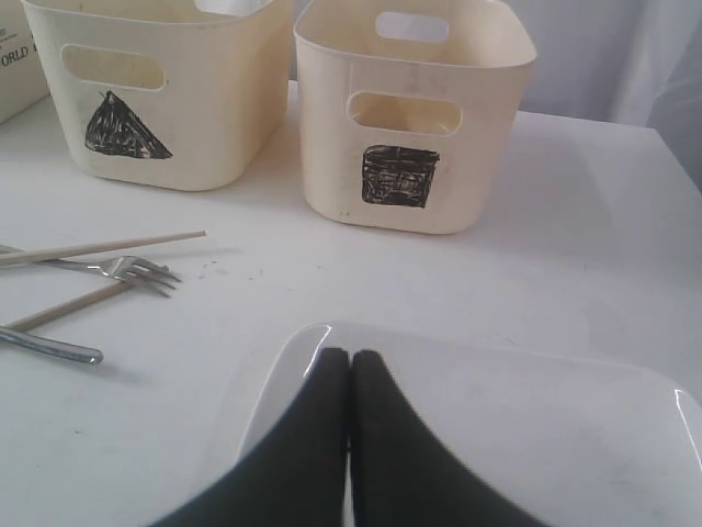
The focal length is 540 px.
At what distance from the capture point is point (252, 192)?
50.5 cm

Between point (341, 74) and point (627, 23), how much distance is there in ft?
1.595

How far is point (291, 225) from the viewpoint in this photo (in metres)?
0.464

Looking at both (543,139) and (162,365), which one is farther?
(543,139)

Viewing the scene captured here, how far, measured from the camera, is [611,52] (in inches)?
27.31

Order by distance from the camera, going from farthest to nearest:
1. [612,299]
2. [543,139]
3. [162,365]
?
[543,139]
[612,299]
[162,365]

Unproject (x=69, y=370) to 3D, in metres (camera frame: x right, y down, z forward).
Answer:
(-0.167, 0.079, 0.326)

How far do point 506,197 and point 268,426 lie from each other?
0.331 meters

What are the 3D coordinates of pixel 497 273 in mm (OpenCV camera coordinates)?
(116, 28, 425)

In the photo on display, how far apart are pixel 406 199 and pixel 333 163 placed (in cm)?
6.6

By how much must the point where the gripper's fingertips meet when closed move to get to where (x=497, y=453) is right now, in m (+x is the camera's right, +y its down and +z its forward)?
(0.081, 0.085, 0.177)

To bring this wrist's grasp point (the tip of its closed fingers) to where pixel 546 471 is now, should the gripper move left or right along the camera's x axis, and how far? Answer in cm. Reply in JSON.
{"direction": "right", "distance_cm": 10.5}

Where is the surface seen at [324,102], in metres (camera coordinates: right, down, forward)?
(-0.019, -0.099, 0.395)

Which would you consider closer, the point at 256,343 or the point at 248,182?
the point at 256,343

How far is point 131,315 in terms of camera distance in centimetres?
36.5

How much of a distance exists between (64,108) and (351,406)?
0.460 meters

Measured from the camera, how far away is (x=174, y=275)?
40.1cm

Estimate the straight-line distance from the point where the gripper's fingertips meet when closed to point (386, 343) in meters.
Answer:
0.241

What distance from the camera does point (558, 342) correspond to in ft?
1.208

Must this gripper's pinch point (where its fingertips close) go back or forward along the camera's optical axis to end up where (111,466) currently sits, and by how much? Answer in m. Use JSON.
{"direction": "forward", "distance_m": 0.158}

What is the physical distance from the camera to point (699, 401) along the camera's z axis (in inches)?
13.16

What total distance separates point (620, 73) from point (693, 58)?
0.086 meters

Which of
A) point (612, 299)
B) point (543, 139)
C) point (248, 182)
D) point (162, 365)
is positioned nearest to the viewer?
point (162, 365)

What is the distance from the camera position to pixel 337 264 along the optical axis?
42.4 cm

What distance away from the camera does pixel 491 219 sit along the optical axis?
490 millimetres

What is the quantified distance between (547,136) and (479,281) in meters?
0.308

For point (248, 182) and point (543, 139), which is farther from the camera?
point (543, 139)
